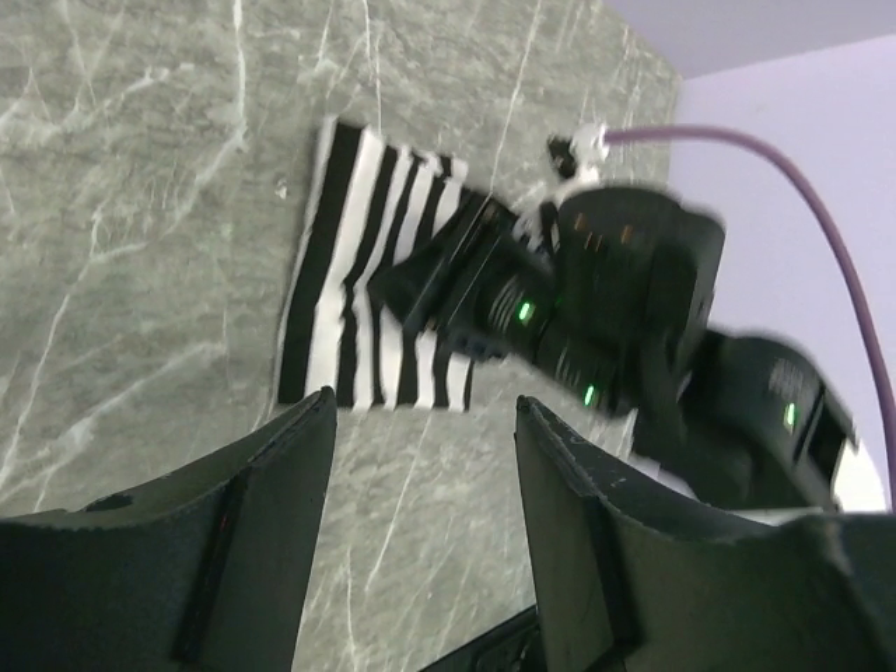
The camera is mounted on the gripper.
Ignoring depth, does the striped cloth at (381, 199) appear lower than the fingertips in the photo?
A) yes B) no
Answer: B
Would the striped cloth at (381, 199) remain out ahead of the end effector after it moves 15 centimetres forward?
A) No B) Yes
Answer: B
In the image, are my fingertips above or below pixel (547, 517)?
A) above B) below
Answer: A
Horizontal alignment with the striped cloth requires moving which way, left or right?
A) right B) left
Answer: B
